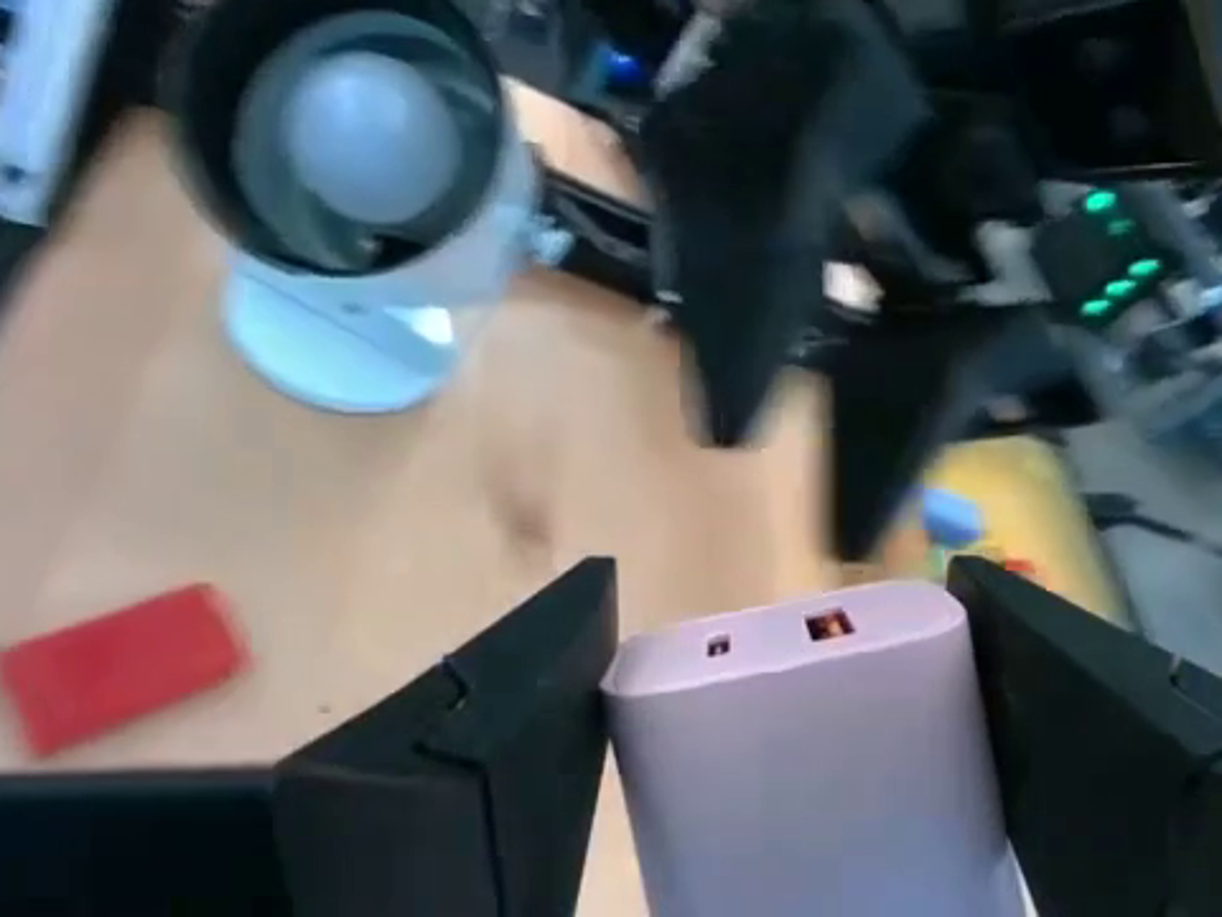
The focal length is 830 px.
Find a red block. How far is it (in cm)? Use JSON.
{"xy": [95, 673], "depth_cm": 26.5}
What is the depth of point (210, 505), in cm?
33.0
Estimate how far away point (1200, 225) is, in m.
3.26
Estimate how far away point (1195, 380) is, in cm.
336.4
